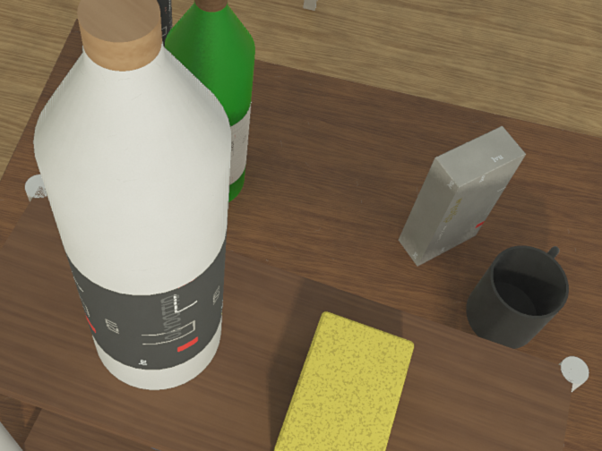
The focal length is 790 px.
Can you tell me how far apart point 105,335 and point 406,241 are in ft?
1.74

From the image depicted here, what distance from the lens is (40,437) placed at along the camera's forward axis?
788mm

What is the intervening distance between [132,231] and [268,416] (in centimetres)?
23.6

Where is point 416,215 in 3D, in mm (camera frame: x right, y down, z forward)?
(130, -12, 897)

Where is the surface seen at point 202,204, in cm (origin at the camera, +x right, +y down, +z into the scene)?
(-4.5, -0.9, 35.8)

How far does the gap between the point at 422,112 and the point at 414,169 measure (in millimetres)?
96

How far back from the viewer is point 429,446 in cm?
54.3

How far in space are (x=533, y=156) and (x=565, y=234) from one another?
0.12 meters

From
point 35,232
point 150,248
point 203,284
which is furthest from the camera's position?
point 35,232

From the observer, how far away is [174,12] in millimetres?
2041

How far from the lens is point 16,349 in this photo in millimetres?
547

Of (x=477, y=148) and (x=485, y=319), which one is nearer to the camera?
(x=477, y=148)

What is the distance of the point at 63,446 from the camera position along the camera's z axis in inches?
30.93

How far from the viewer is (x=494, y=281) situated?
3.095 ft

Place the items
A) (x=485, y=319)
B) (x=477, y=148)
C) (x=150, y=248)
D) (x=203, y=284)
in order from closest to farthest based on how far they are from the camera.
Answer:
(x=150, y=248) → (x=203, y=284) → (x=477, y=148) → (x=485, y=319)

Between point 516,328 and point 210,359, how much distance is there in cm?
42.5

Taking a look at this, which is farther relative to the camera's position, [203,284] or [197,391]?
[197,391]

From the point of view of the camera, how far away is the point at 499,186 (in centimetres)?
86.6

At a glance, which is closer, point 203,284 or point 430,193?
point 203,284

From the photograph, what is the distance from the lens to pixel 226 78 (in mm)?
758

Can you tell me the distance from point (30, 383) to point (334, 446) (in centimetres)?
20.9

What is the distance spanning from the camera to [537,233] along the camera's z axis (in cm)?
99.0

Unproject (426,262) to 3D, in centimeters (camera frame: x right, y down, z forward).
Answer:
(15.1, 4.5, 95.2)
